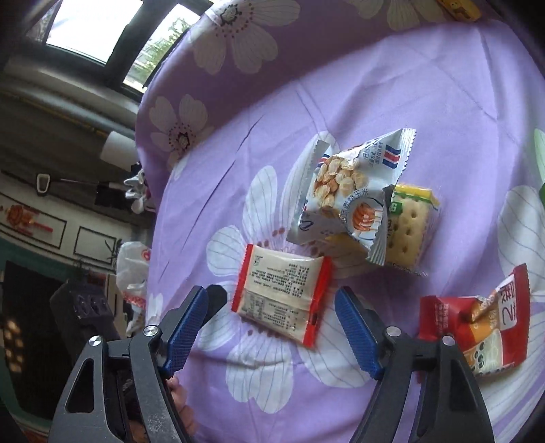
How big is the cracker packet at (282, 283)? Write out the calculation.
Actual span ≈ 6.6 cm
Edge pixels: (272, 329), (290, 253)
Span in the image = √((290 - 272)² + (329 - 253)²) = 78 px
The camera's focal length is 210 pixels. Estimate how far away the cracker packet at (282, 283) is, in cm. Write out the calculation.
Depth = focal length · actual span / span in the image = 210 · 6.6 / 78 = 17.8 cm
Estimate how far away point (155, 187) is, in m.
0.500
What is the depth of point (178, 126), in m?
0.423
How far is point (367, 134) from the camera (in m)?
0.157
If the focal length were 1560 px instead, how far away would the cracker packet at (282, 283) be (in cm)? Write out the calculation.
Depth = focal length · actual span / span in the image = 1560 · 6.6 / 78 = 132.0 cm
